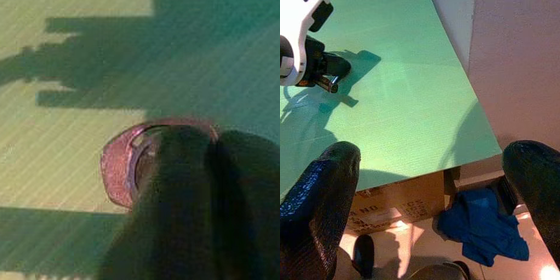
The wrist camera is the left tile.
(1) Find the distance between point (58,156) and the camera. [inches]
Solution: 5.0
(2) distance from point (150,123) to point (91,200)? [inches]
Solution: 0.9
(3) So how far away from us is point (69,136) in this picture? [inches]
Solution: 5.0
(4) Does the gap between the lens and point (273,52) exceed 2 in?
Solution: Yes
